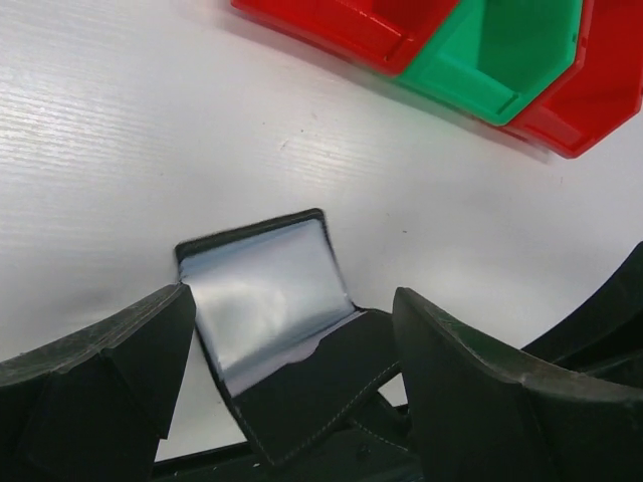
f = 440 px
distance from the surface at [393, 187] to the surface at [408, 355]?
23.0 cm.
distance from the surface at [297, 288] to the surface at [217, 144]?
10.4 cm.
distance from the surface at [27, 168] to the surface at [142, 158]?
5.4 cm.
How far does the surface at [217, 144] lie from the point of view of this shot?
25.7 cm.
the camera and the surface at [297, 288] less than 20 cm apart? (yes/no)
No.
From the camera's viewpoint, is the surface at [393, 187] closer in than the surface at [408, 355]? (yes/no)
No.
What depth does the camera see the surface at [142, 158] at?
23.3 cm.
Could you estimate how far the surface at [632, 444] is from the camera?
4.4 cm.
